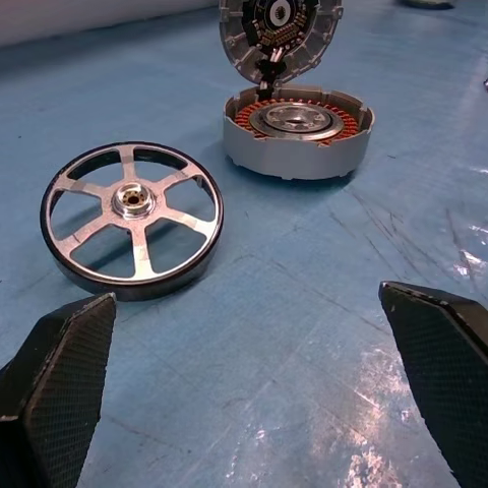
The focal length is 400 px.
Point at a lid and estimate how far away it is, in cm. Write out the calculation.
Location: (278, 38)
Edges: (222, 42), (329, 42)
Span in the image = 329 − 222 = 107 px
True span ≈ 7.0 cm
Distance from the camera = focal length × true span / span in the image = 400 × 7.0 / 107 = 26.2 cm
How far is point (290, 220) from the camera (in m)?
0.216
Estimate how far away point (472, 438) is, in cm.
7.1
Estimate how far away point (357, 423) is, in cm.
13.5
